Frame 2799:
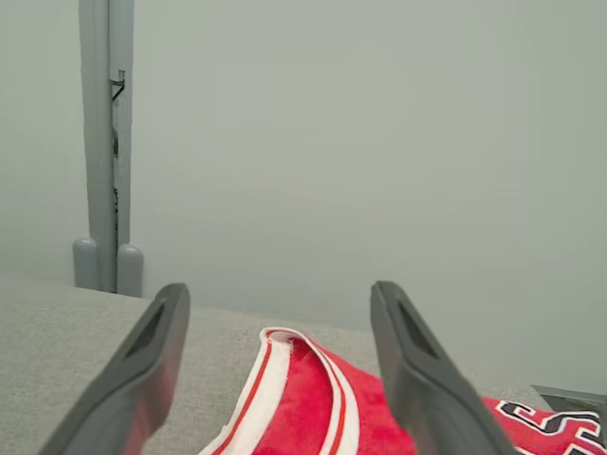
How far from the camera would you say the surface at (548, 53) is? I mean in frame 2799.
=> It's 60.5cm away.
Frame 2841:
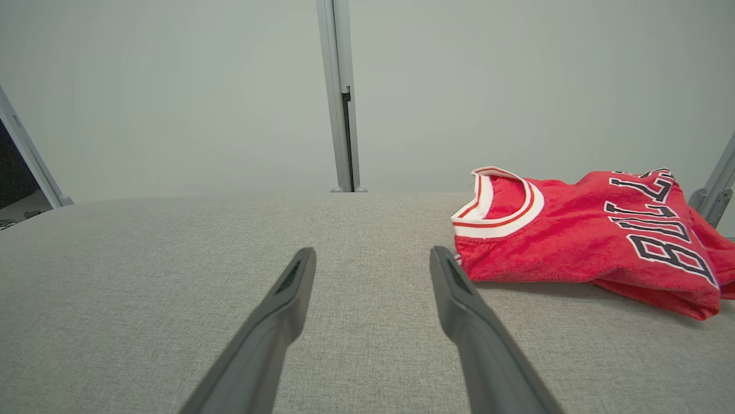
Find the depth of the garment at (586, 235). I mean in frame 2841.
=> The depth is 24.8cm.
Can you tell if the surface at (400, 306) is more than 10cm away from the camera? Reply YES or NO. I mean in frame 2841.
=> YES
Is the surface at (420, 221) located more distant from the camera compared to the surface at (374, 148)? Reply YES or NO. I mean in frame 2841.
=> NO
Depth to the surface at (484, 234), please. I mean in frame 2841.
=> 25.9cm or so.
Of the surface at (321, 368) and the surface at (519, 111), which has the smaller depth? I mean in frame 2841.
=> The surface at (321, 368).
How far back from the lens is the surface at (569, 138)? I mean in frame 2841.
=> The depth is 69.3cm.
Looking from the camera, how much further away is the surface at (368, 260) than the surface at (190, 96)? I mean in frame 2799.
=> Just about 14.2cm.
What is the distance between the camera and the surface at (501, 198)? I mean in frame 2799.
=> 70.3cm.
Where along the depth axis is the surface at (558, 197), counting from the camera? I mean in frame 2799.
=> Estimated at 71.1cm.
